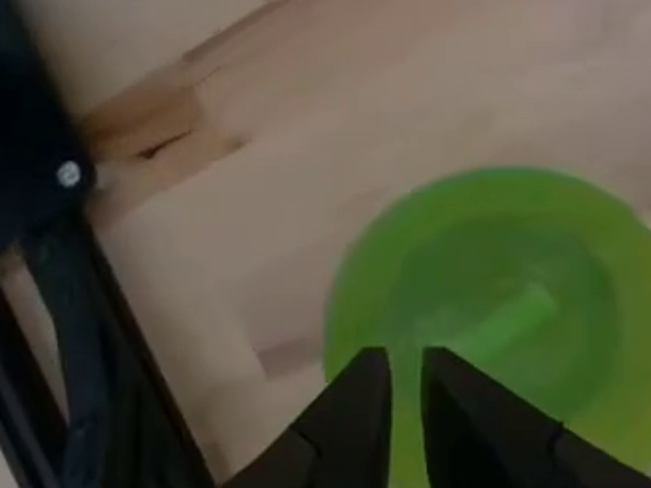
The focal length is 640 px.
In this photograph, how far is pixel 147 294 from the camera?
0.952ft

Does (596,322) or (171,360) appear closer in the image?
(596,322)

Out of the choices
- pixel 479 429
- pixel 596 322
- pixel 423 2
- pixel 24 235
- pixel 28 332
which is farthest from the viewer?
pixel 28 332

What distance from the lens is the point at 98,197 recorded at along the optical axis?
29.2cm

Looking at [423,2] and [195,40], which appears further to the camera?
[195,40]

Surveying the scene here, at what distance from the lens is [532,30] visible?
0.802 feet

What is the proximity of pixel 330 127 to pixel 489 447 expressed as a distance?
0.686 ft

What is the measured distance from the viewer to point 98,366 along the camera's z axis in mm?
269

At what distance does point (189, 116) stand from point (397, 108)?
0.089 meters

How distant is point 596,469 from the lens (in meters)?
0.063

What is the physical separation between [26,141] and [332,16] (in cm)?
13.6

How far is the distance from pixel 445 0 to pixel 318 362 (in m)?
0.155

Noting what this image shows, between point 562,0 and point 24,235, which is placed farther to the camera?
point 24,235

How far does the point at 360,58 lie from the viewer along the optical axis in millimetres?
260

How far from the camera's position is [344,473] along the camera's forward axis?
63 millimetres

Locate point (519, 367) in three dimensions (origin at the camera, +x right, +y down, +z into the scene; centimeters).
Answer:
(7.5, 4.8, 24.5)

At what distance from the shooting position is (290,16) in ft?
0.871

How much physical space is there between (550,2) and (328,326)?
154 mm

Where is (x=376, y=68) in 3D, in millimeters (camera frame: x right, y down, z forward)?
(20, -70, 259)

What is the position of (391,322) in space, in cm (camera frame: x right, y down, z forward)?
(2.7, 3.2, 25.6)

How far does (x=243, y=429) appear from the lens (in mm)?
285

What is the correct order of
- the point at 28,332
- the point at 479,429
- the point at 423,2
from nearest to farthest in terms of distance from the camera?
the point at 479,429
the point at 423,2
the point at 28,332

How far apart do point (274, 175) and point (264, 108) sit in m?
0.028
